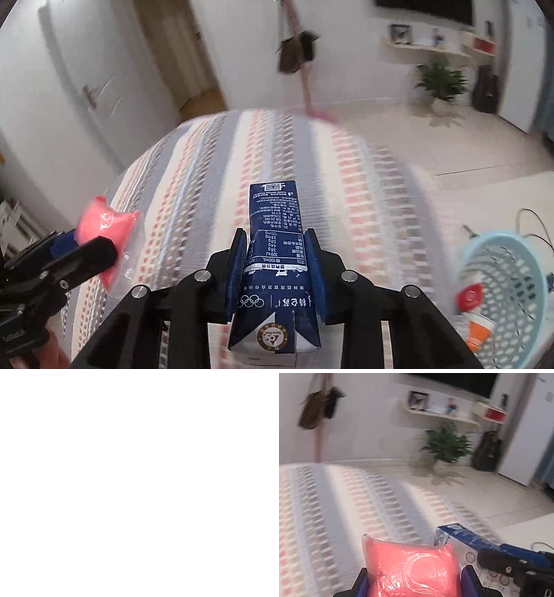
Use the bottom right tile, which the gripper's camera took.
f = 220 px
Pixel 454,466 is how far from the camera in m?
2.57 m
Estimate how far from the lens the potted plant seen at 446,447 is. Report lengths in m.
2.05 m
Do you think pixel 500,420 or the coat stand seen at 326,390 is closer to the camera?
The coat stand seen at 326,390
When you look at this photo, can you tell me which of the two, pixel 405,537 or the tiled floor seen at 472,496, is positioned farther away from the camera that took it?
The tiled floor seen at 472,496
